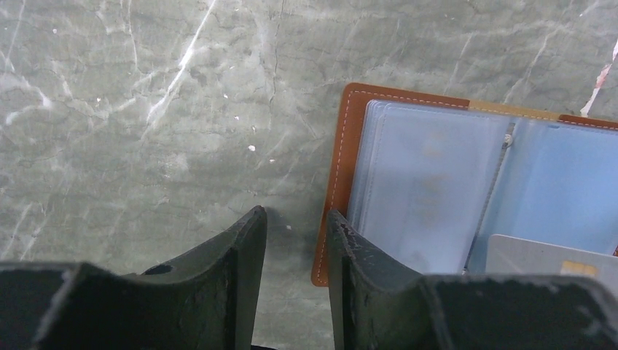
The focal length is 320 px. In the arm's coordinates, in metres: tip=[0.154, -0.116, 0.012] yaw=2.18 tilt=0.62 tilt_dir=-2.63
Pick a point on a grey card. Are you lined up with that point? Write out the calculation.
Grey card: at (539, 255)
Where the gripper would land, going straight down: (294, 206)
Gap right in the image ~ 0.084 m
Gap up in the image ~ 0.003 m
Image right, in the arm's axes = (cos(yaw), sin(yaw)) = (cos(2.18), sin(2.18)) = (-0.572, 0.820)
Image up, in the arm's axes = (-sin(yaw), cos(yaw)) = (-0.820, -0.572)
Move = gap right * image right + gap up * image up = 0.084 * (-0.572, 0.820) + 0.003 * (-0.820, -0.572) = (-0.051, 0.067) m
Goal = tip + move = (0.154, -0.116) + (-0.051, 0.067) = (0.103, -0.049) m
Length of the move = sqrt((-0.051)**2 + 0.067**2) = 0.084 m
Lined up (within 0.02 m)? 0.084 >= 0.02, so no
